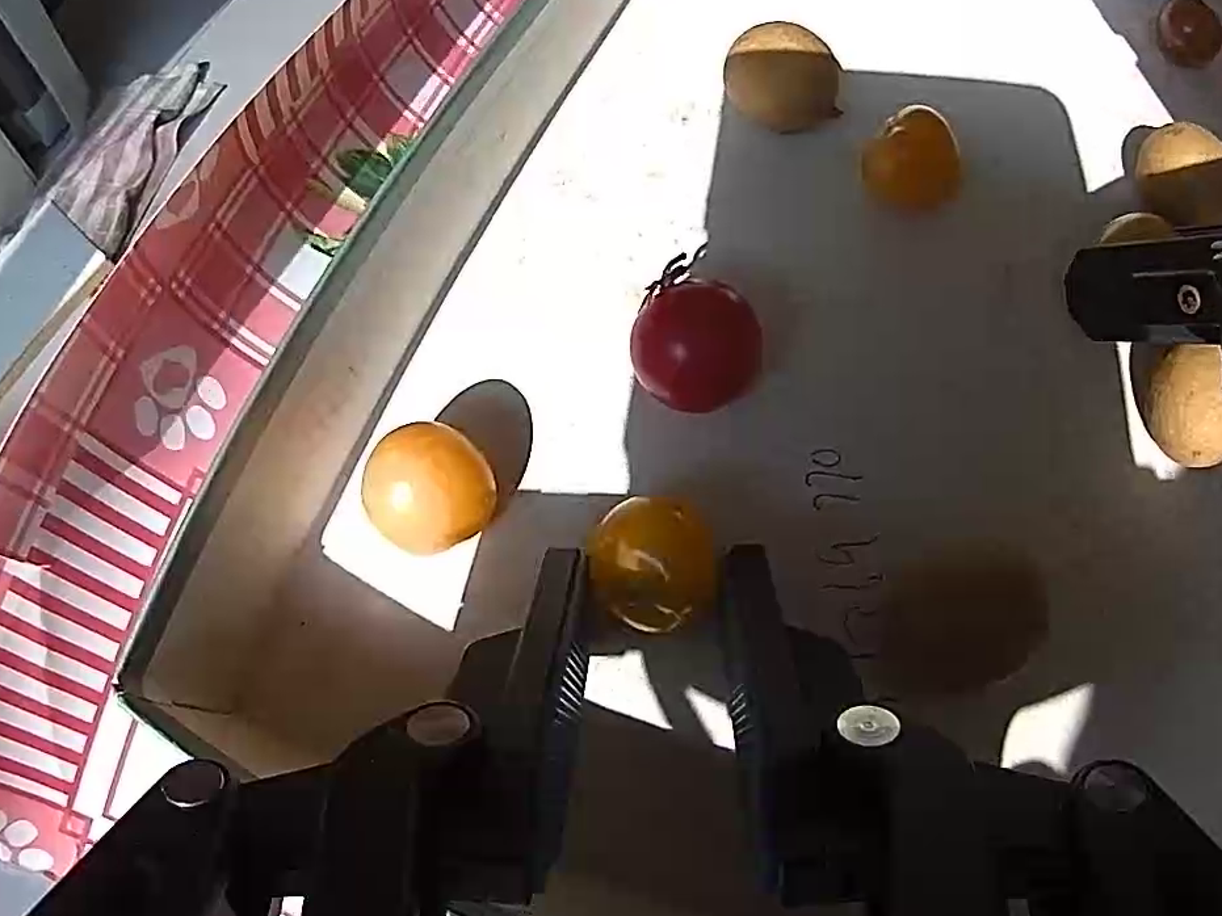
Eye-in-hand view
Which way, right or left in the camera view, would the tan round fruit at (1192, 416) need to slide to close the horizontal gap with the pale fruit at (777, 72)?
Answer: left
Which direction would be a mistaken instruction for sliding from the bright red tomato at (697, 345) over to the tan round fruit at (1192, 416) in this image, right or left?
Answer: left
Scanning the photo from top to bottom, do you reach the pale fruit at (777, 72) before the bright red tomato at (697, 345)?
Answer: yes
